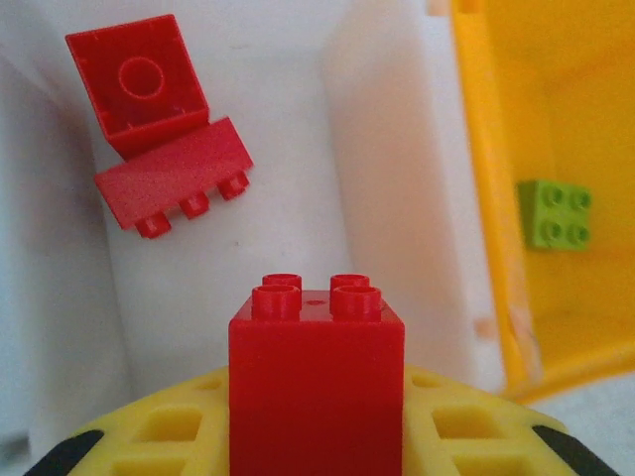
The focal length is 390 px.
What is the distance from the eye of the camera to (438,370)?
112mm

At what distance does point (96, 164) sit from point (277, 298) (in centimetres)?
11.8

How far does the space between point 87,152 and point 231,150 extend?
0.058 meters

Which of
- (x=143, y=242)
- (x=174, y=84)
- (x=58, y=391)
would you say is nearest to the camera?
(x=58, y=391)

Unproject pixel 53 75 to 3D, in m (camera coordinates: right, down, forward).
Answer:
(-0.079, -0.050, 0.117)

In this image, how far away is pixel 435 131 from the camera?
10.1 cm

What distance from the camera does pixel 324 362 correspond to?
0.065 meters

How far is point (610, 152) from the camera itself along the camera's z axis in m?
0.174

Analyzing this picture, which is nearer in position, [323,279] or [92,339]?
[92,339]

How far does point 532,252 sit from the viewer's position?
0.647 feet

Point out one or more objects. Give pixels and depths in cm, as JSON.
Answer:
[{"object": "white bin", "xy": [373, 129], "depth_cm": 13.2}, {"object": "red brick", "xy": [316, 382], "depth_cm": 6.5}, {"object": "orange bin", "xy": [497, 198], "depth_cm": 10.2}, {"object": "green brick", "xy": [556, 214], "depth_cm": 18.1}]

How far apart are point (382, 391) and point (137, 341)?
118 millimetres

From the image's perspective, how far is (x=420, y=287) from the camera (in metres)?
0.116

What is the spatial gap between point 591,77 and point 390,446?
0.640 feet

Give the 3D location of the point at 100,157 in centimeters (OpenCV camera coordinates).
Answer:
(-8.1, -3.1, 14.8)

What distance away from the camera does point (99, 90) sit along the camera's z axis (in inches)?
4.38

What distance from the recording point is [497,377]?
0.336 ft

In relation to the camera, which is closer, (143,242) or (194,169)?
(194,169)
